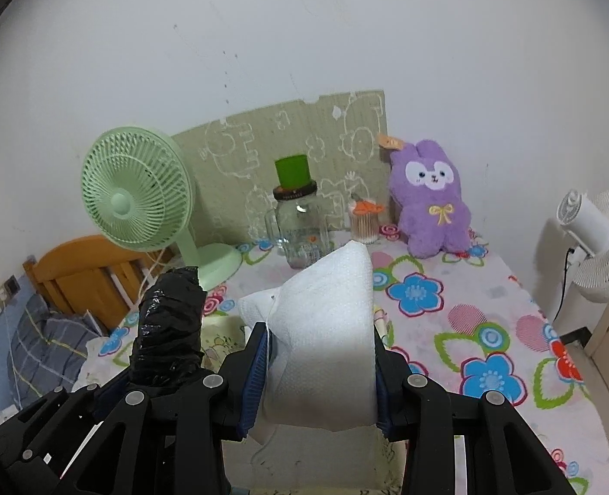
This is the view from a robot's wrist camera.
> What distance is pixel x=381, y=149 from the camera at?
48.8cm
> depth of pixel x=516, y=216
50.8cm
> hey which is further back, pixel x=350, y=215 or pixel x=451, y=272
Pixel x=350, y=215
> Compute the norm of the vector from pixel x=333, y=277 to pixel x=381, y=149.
45.7cm
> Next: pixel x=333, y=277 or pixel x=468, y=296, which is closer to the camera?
Pixel x=333, y=277
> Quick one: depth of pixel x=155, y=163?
31.8cm
